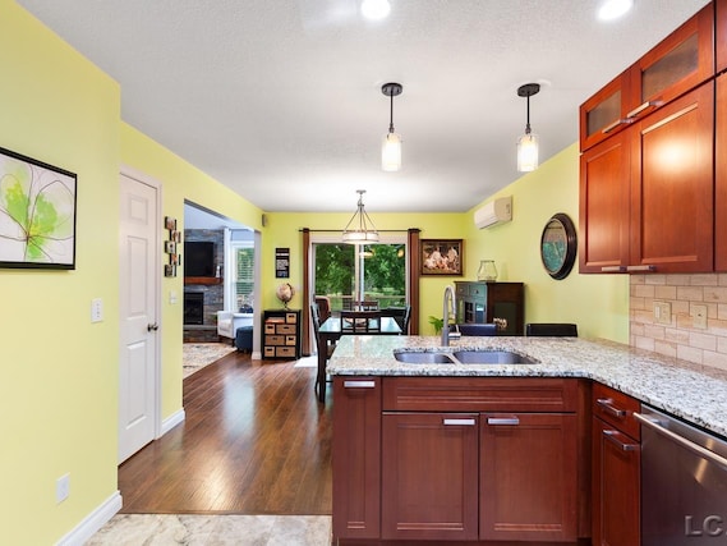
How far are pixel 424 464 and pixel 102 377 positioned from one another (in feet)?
5.58

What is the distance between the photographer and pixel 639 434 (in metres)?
1.45

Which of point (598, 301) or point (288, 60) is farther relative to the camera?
point (598, 301)

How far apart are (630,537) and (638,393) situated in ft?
1.84

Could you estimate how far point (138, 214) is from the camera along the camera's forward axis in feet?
9.65

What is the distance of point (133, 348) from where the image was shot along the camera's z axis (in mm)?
2895

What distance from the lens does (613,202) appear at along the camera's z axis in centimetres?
203

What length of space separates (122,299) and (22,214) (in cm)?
130

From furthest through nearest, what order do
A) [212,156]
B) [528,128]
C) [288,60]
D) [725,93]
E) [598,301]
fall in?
[212,156]
[598,301]
[528,128]
[288,60]
[725,93]

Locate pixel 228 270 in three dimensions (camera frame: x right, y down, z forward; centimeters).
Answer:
(-279, -5, 821)

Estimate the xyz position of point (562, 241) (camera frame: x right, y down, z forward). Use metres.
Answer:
(1.61, -0.26, 3.20)

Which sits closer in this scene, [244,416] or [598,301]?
[598,301]

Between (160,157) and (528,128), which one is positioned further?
(160,157)

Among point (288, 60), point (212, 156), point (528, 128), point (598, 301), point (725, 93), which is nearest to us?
point (725, 93)

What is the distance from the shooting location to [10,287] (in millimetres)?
1564

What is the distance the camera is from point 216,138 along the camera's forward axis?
118 inches

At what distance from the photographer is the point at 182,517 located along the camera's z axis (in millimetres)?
2127

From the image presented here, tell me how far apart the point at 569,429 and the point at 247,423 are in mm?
2645

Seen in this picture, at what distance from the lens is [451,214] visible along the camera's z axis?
21.0ft

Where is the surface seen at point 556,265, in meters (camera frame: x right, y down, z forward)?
(1.62, -0.06, 3.32)

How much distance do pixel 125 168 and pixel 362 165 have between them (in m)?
1.91

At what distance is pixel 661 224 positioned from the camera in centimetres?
172

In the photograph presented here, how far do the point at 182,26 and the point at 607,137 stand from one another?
82.7 inches
